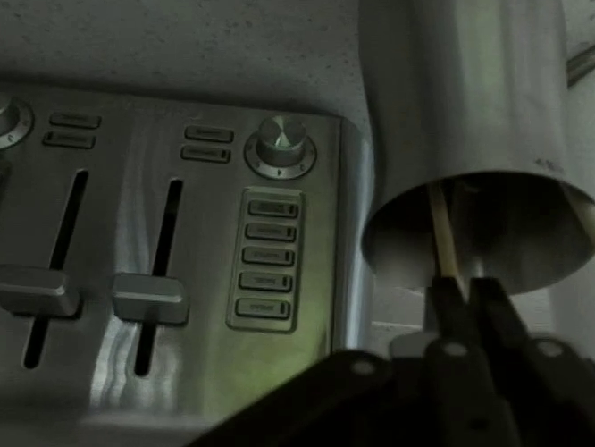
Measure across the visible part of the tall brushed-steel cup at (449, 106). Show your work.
True span ≈ 7.0 cm
Edge pixels: (369, 108), (564, 104)
Span in the image = √((564 - 369)² + (108 - 104)²) = 195 px
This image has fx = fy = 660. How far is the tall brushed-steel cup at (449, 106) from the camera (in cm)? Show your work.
Depth = focal length · true span / span in the image = 660 · 7.0 / 195 = 23.7 cm
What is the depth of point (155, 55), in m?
0.351
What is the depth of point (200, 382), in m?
0.285
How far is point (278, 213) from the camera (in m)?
0.330
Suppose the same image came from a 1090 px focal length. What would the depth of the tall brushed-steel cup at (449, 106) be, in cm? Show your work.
Depth = focal length · true span / span in the image = 1090 · 7.0 / 195 = 39.1 cm
